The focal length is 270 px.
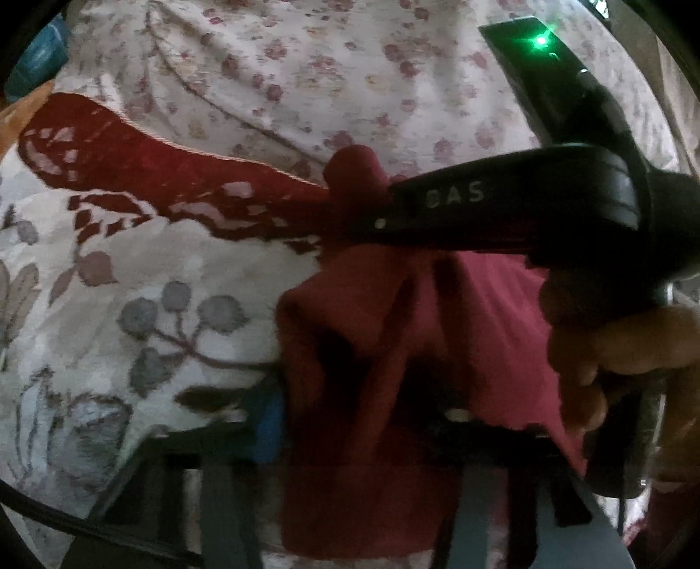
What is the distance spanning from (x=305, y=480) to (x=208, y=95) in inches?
13.81

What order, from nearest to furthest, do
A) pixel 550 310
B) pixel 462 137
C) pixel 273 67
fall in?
1. pixel 550 310
2. pixel 273 67
3. pixel 462 137

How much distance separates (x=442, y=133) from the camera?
245 mm

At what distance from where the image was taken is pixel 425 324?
130mm

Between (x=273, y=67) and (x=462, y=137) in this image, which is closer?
(x=273, y=67)

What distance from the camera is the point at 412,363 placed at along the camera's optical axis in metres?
0.12

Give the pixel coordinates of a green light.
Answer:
(541,42)

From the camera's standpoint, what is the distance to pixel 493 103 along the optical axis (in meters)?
0.23

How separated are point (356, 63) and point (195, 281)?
0.27 meters

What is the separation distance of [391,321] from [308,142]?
8.81 inches

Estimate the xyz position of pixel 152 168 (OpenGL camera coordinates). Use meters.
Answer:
(-0.207, 0.133, -0.208)

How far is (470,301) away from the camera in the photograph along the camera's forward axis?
14.6 centimetres

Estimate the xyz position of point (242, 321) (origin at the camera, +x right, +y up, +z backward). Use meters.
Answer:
(-0.055, -0.015, -0.136)

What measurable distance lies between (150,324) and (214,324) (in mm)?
37

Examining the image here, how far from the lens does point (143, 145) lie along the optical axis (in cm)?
20.8

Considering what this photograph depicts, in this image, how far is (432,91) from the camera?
22.4cm

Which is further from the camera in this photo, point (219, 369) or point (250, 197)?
point (250, 197)

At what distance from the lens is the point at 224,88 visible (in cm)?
21.0
